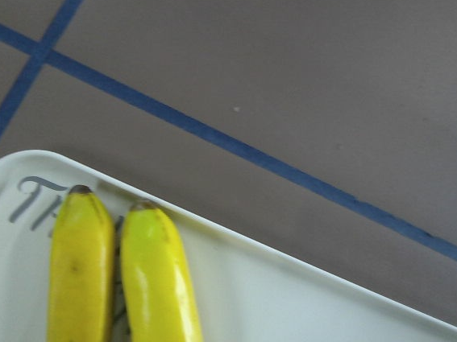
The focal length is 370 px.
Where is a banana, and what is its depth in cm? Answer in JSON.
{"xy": [80, 305], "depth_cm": 19.4}
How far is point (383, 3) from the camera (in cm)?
28.1
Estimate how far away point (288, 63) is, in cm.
26.4
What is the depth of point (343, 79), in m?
0.271
